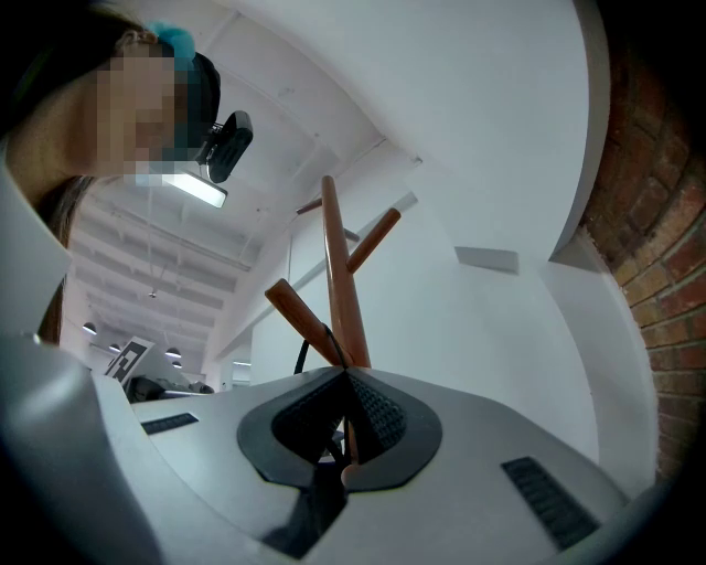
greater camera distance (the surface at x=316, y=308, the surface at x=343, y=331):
The surface at x=316, y=308.
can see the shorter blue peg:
No.
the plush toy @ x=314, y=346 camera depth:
Not visible.
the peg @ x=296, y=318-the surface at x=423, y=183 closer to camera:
The peg @ x=296, y=318.
